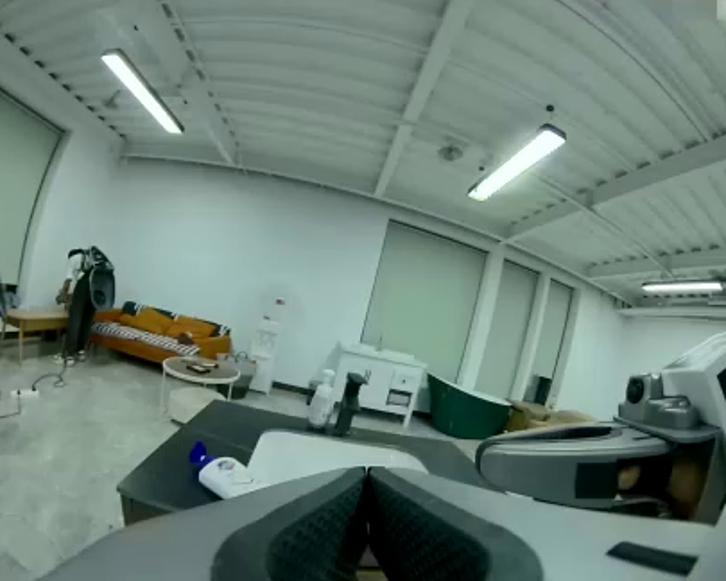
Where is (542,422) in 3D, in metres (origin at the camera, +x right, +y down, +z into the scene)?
(2.400, 1.665, 2.915)

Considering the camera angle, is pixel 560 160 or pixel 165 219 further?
pixel 165 219

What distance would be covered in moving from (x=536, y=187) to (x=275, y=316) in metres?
3.35

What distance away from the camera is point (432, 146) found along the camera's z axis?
8.626 feet

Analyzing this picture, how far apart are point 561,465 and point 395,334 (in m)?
3.66

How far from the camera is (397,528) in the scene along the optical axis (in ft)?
0.23

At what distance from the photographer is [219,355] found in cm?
273.8

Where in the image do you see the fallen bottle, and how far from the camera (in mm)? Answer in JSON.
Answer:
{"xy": [221, 477], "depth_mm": 339}

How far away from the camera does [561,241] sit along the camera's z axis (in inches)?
136.57

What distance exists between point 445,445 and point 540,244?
13.343 feet

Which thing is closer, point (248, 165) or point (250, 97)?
point (250, 97)

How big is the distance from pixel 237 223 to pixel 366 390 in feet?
9.00

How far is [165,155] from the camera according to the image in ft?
10.75

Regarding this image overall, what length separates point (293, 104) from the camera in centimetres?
246.2

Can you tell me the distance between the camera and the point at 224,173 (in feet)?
11.54

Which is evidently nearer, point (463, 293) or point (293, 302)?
point (293, 302)

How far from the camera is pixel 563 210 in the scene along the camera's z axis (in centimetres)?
271.3

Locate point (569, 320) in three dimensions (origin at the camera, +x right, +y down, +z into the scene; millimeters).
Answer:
(3615, 399, 4078)
